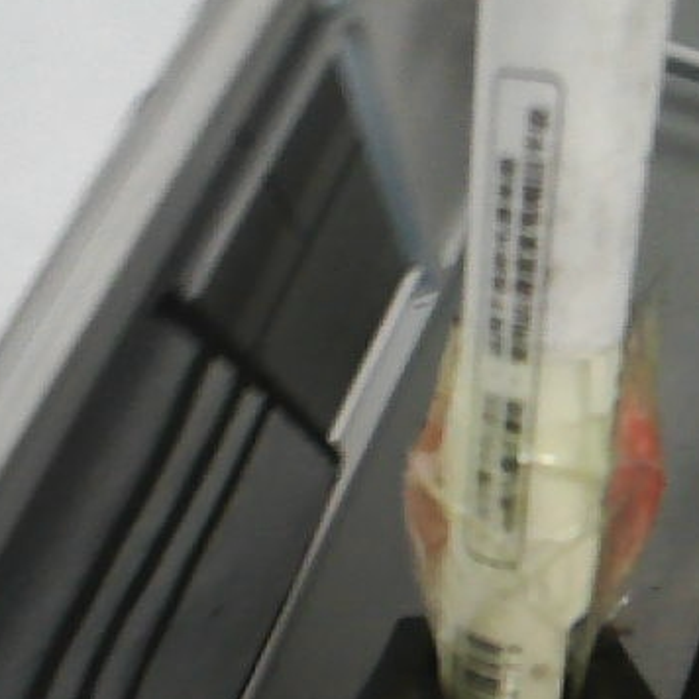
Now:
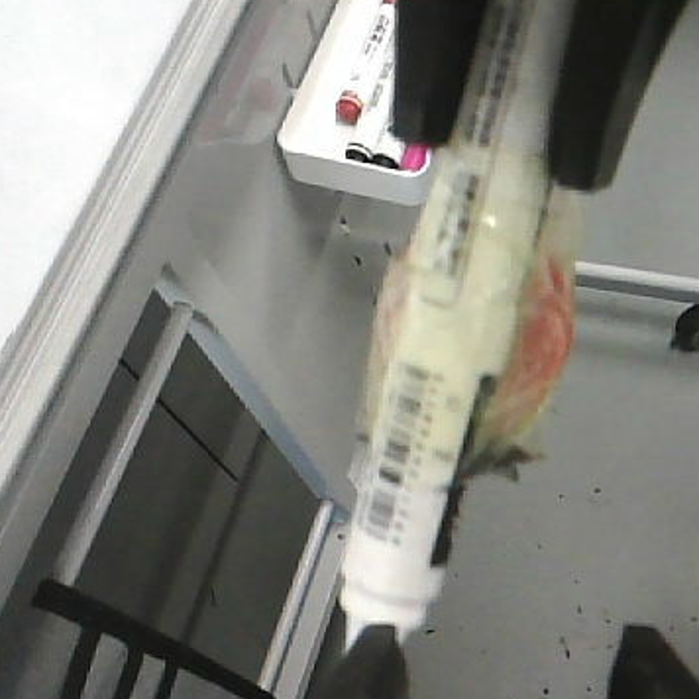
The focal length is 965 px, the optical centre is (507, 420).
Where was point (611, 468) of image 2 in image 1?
[680, 278]
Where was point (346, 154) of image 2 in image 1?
out of view
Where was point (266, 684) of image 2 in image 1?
[337, 434]
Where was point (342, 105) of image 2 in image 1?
out of view
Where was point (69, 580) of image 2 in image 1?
[190, 298]
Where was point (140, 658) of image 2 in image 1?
[242, 391]
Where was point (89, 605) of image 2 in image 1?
[209, 326]
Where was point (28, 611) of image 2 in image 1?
[151, 322]
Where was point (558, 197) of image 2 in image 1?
moved
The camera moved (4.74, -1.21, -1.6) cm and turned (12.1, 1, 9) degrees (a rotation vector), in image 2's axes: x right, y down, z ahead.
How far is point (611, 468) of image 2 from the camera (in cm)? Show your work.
In image 1: (680, 278)
Lens distortion: small
Without the rotation = (680, 278) rotated by (-12.1, -1, -9) degrees = (653, 459)
Shift in x = 653 - 611 = 42 px
Pixels from centre = 653 - 507 = 146 px
Depth = (focal length * move right - pixels from centre * move ahead) / shift = (965 * 4.74 - 146 * (-1.6)) / 42 = (4574.1 - (-233.6)) / 42 = 4807.7 / 42 = 114.5 cm
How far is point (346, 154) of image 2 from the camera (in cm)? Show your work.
In image 1: out of view, so can't triangulate
Depth by eye ≈ 52.2 cm
